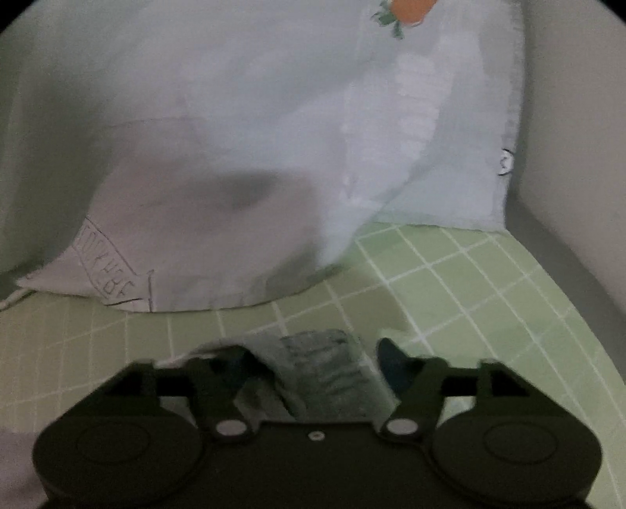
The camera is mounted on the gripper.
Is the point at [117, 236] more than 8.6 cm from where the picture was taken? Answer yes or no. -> Yes
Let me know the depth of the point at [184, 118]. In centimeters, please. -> 15.1 cm
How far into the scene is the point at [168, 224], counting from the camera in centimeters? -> 18.0 cm
